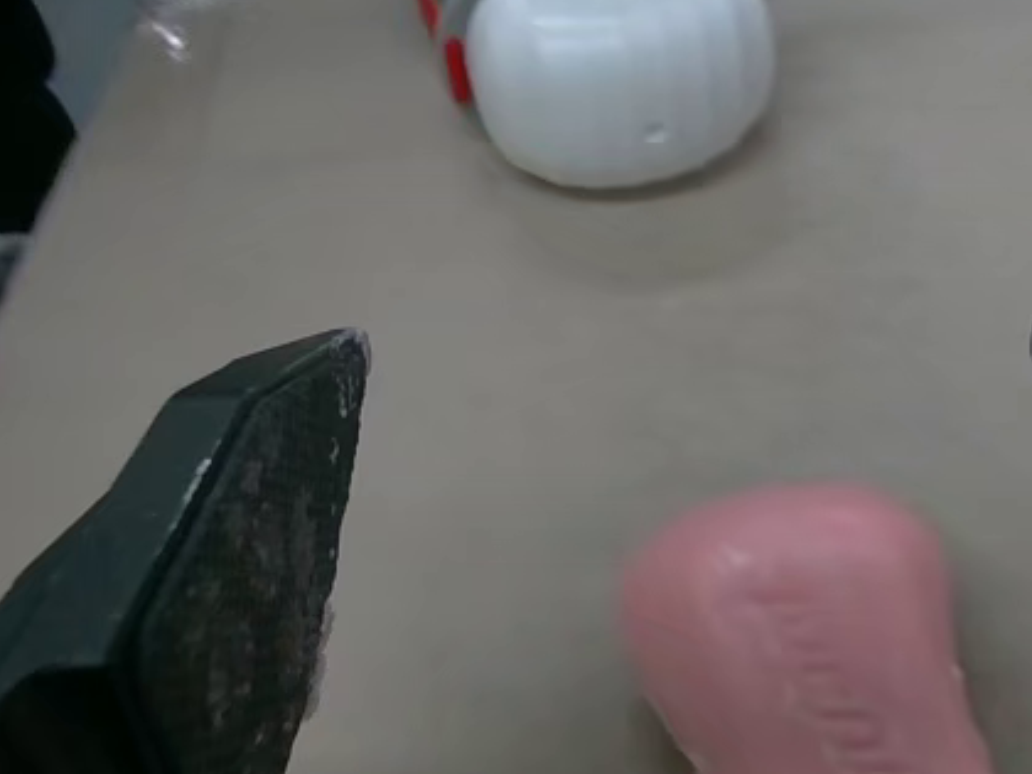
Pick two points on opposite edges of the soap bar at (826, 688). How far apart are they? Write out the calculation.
Physical size ≈ 4.2 cm
Opposite edges: (672, 735), (957, 650)
Size in the image = √((957 - 672)² + (735 - 650)²) = 297 px
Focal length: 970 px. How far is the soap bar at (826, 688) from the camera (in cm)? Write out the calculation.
Depth = focal length × physical size / size in the image = 970 × 4.2 / 297 = 13.7 cm
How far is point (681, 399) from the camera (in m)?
0.19
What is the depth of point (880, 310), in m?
0.20
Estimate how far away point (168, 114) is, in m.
0.25
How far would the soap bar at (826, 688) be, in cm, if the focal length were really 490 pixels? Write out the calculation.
Depth = focal length × physical size / size in the image = 490 × 4.2 / 297 = 6.9 cm
